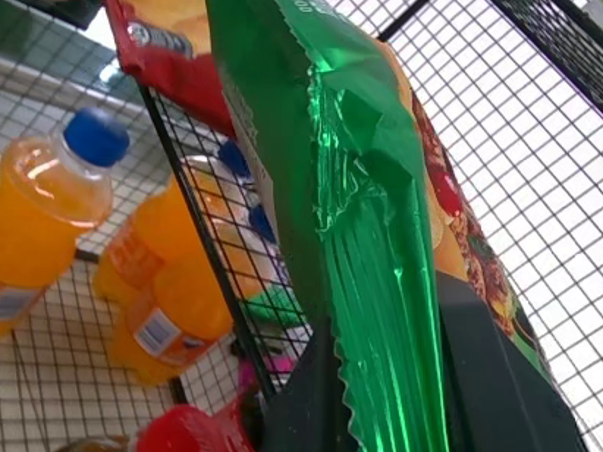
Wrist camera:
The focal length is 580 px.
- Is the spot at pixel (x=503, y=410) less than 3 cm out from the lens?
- No
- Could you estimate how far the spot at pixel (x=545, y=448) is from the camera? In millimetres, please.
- Around 58 mm
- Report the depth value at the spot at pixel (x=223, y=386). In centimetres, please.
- Around 44.7 cm
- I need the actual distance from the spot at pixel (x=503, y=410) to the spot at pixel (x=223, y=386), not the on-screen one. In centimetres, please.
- Around 40.9 cm
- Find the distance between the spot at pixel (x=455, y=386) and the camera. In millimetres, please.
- Around 64 mm
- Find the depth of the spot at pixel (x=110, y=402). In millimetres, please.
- Around 384 mm
